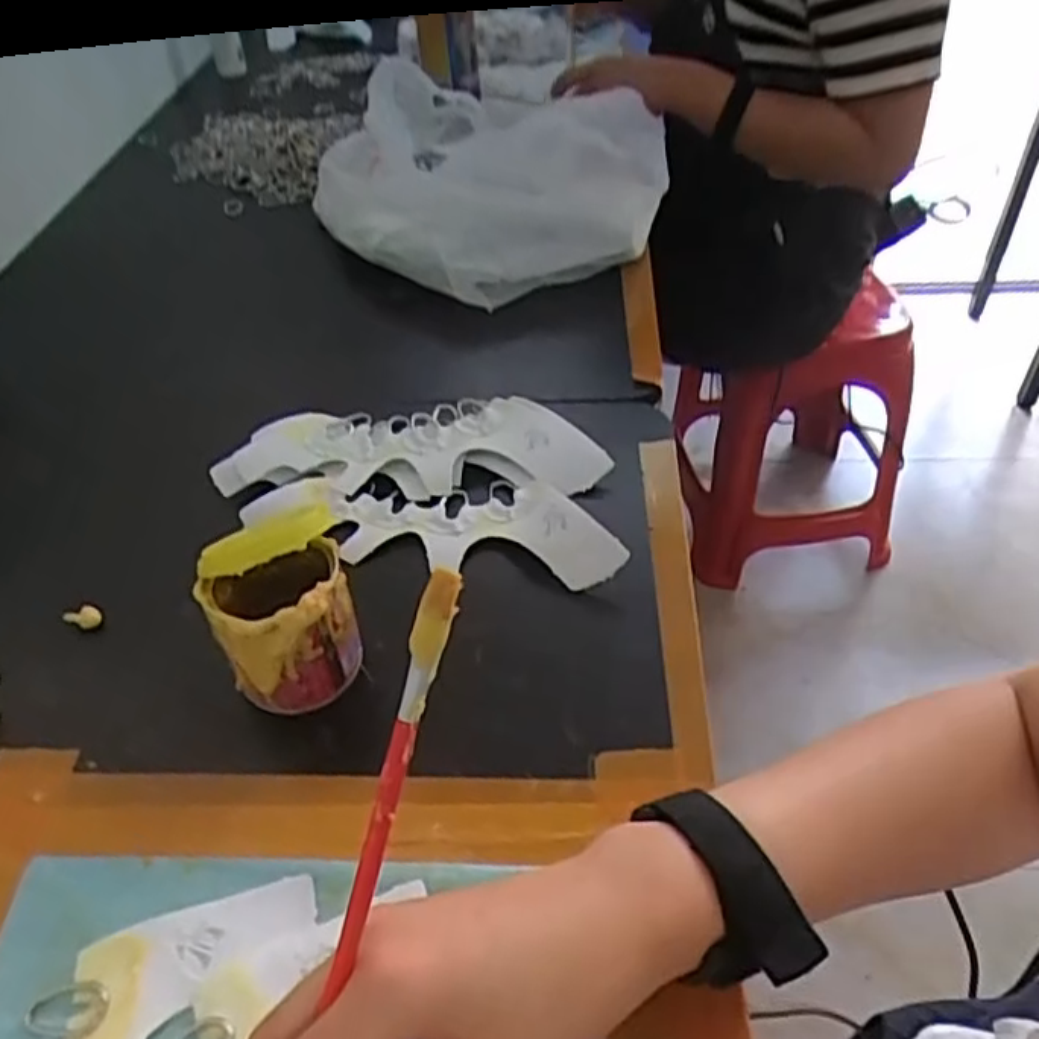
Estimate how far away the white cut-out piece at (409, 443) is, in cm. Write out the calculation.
Edge pixels: (210, 468), (609, 455)
Real span ≈ 26.4 cm
Apparent span = sqrt((609 - 210)^2 + (468 - 455)^2) = 399 px
Focal length ≈ 890 px
Depth = focal length * real span / apparent span = 890 * 26.4 / 399 = 58.9 cm
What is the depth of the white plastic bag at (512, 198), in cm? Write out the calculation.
Edge pixels: (316, 185), (667, 185)
Real span ≈ 33.3 cm
Apparent span = 667 - 316 = 351 px
Depth = focal length * real span / apparent span = 890 * 33.3 / 351 = 84.4 cm
